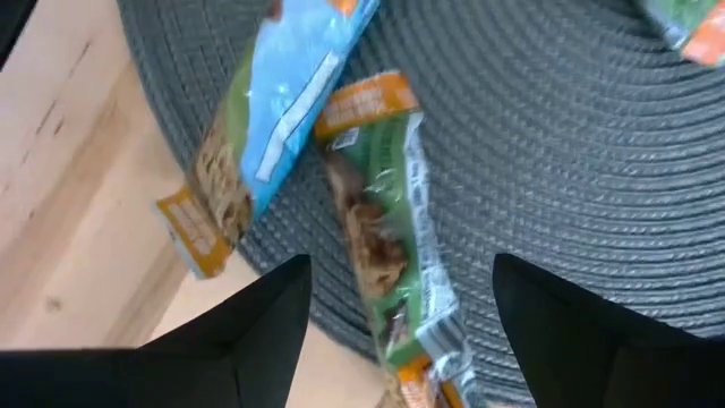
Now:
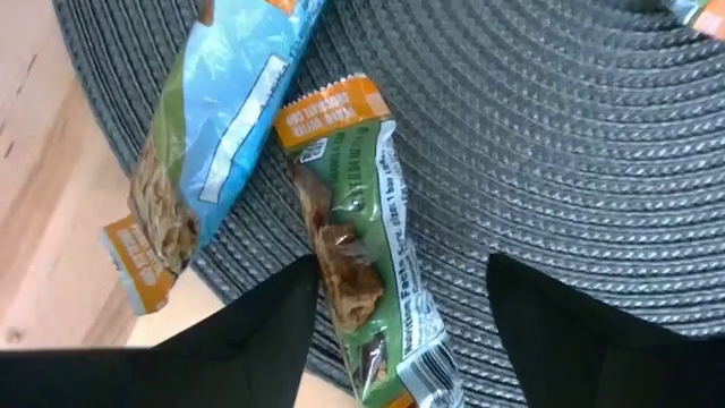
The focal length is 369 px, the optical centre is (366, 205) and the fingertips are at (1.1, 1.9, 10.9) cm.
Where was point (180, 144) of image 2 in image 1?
[244, 126]
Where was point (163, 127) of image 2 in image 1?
[232, 110]
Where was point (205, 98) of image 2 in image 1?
[270, 85]
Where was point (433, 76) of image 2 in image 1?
[462, 81]
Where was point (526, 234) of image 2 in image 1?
[536, 222]
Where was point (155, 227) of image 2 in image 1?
[218, 200]
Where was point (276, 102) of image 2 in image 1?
[327, 93]
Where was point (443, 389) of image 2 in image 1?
[455, 351]
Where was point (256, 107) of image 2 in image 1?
[311, 96]
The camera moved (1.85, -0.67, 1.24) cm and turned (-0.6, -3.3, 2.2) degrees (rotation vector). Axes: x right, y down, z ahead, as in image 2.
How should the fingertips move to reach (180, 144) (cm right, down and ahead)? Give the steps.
In image 1: (244, 126)
Lens distortion: small
Corrected for the turn = (244, 126) rotated by (0.6, 3.3, -2.2) degrees = (264, 128)
Parallax in x = 264 - 180 = 84 px
Pixels from centre = 264 - 366 = -102 px
Depth = (focal length * move right - pixels from centre * move ahead) / parallax = (369 * 1.85 - (-102) * 1.24) / 84 = (682.65 - (-126.48)) / 84 = 809.13 / 84 = 9.6 cm
Right of the camera = (x - centre x) * depth / focal length = (180 - 366) * 9.6 / 369 = -4.8 cm
Down from the camera = (y - centre y) * depth / focal length = (144 - 205) * 9.6 / 369 = -1.6 cm
From the fingertips = (right, down, depth) - fingertips = (-4.8, -1.6, 9.6) - (1.1, 1.9, 10.9) = (-5.9, -3.5, -1.3) cm
Between the fingers? no
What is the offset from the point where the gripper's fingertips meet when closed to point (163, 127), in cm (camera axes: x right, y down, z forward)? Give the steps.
In image 1: (232, 110)
Lens distortion: small
Corrected for the turn = (232, 110) rotated by (0.6, 3.3, -2.2) degrees = (252, 112)
Parallax in x = 252 - 163 = 89 px
Pixels from centre = 252 - 366 = -114 px
Depth = (focal length * move right - pixels from centre * move ahead) / parallax = (369 * 1.85 - (-114) * 1.24) / 89 = (682.65 - (-141.36)) / 89 = 824.01 / 89 = 9.3 cm
Right of the camera = (x - centre x) * depth / focal length = (163 - 366) * 9.3 / 369 = -5.1 cm
Down from the camera = (y - centre y) * depth / focal length = (127 - 205) * 9.3 / 369 = -2.0 cm
From the fingertips = (right, down, depth) - fingertips = (-5.1, -2.0, 9.3) - (1.1, 1.9, 10.9) = (-6.2, -3.9, -1.6) cm
Between the fingers? no
